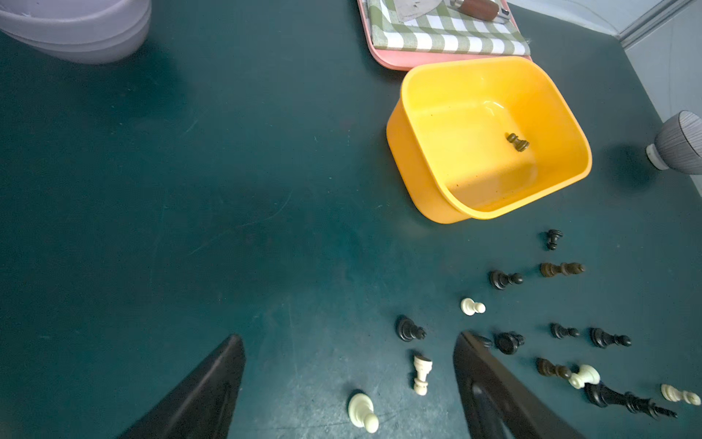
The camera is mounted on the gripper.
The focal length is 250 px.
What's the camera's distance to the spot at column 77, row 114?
0.209 m

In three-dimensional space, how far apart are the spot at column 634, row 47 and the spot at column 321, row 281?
0.863 m

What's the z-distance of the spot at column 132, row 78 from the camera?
0.231 m

